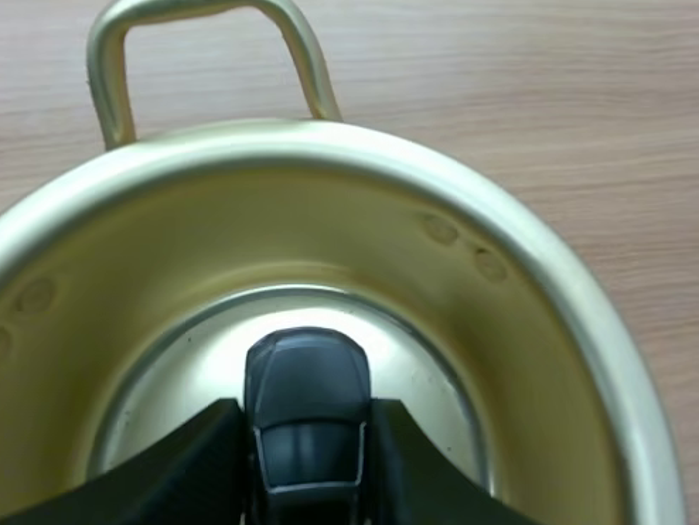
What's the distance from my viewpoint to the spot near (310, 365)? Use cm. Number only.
11.3
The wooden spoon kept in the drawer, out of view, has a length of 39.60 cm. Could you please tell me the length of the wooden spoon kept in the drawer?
The wooden spoon in the drawer is 39.60 cm long.
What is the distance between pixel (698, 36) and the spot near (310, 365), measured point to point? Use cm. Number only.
24.0
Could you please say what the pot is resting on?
On a wood-grain surface
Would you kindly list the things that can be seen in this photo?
There is a gold-coloured metal pot with a loop handle, a wood-grain surface and a black gripper.
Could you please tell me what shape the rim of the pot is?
Round, like a circle
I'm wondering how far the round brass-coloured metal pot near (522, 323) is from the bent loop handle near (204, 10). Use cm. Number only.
10.4
